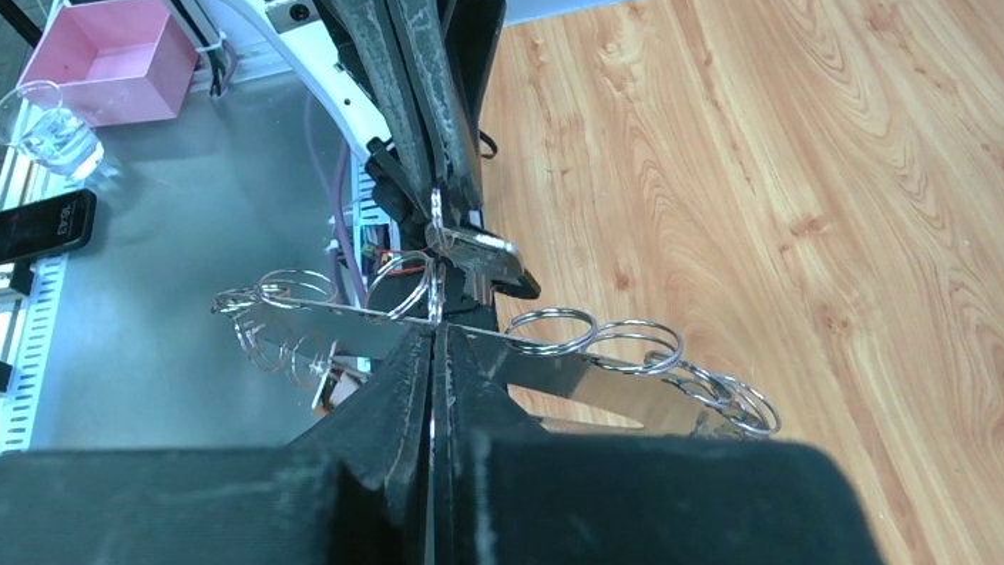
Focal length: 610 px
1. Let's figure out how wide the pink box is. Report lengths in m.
0.199 metres
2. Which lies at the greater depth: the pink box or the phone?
the pink box
